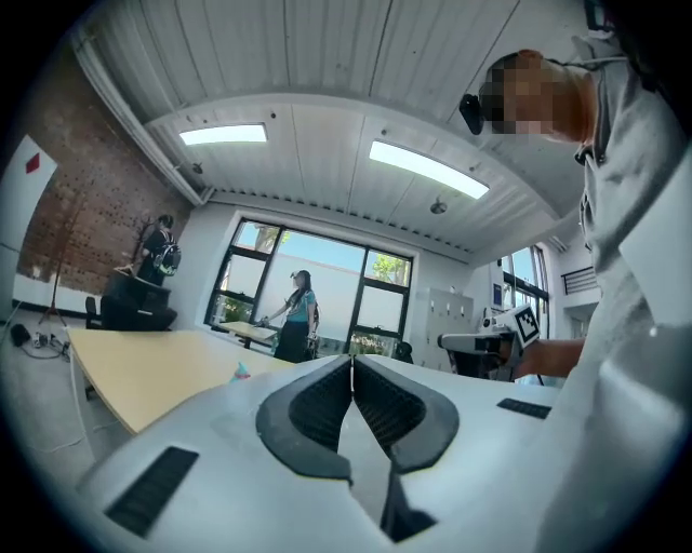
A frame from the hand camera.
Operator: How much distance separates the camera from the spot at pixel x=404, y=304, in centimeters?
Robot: About 295.3 cm
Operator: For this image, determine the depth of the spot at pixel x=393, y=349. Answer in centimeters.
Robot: About 279.1 cm
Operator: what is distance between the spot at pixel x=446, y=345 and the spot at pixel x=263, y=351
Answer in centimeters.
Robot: About 276.2 cm
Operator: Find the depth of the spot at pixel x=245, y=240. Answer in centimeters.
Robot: About 288.9 cm
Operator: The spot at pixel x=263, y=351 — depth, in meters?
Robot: About 2.282 m
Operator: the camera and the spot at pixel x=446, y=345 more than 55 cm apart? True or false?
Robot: False
